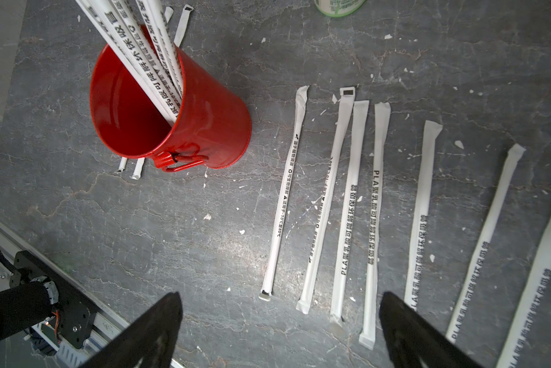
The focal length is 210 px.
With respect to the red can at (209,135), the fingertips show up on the right side of the frame.
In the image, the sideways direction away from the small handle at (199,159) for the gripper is right.
